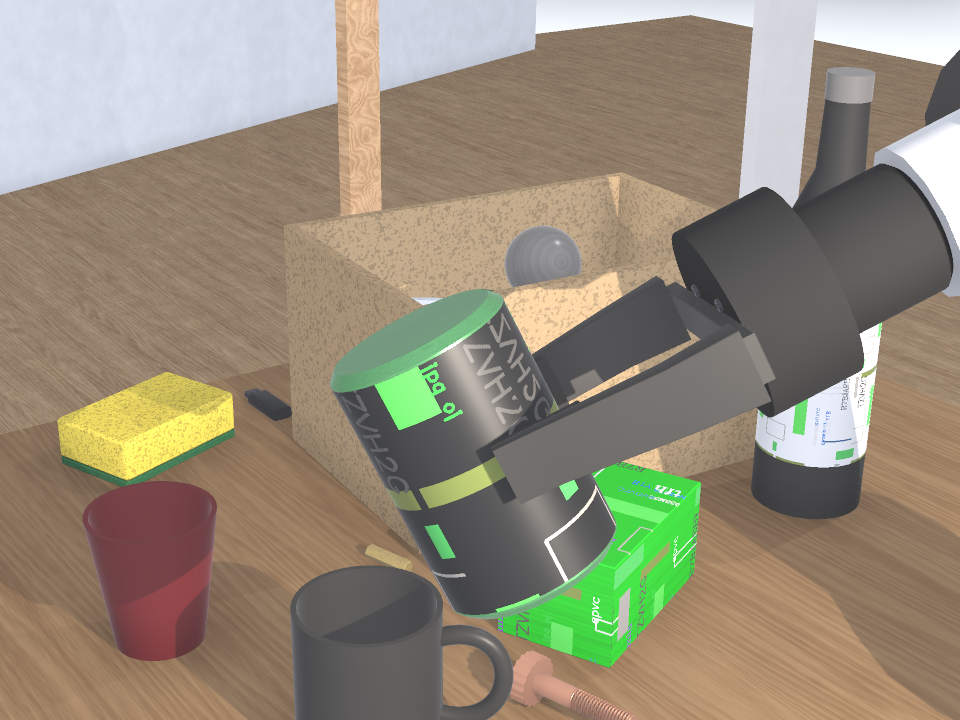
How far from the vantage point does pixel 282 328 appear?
10.420ft

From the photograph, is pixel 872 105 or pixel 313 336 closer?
pixel 313 336

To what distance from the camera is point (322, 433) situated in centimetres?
105.6

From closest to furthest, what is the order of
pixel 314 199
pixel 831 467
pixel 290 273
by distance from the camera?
pixel 831 467 < pixel 290 273 < pixel 314 199

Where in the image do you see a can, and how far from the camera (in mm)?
[446,461], 529 mm

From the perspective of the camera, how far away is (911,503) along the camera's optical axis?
1.024m

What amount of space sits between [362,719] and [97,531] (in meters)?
0.216

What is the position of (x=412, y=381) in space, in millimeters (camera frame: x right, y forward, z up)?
(-24, 521, -8)

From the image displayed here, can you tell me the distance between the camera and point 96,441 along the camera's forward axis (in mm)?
1032

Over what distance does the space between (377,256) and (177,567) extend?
13.73 inches

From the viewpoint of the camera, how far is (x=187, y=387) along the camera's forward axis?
1.105 metres

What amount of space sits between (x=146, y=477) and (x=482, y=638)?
0.394 metres

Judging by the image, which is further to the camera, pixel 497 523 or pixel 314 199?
pixel 314 199

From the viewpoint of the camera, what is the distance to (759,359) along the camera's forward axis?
1.682 feet

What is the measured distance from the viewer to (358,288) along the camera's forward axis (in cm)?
95.4

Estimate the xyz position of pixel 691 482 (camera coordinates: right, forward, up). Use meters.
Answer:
(0.132, 0.905, -0.076)

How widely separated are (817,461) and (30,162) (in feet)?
11.749

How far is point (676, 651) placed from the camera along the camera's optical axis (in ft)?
2.792

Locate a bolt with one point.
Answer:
[569, 696]
